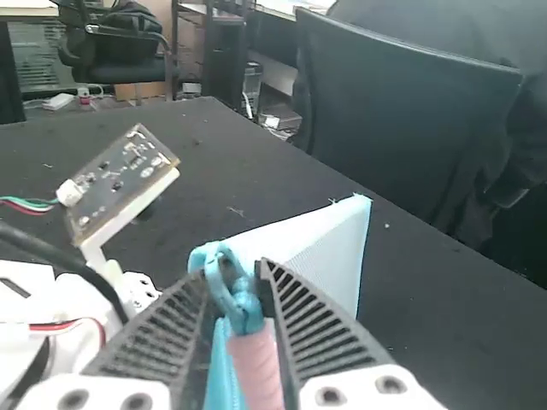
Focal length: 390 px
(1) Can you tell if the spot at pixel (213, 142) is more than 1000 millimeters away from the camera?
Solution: no
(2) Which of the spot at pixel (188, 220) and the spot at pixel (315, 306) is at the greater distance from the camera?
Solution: the spot at pixel (188, 220)
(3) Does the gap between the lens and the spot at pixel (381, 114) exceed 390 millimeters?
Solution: yes
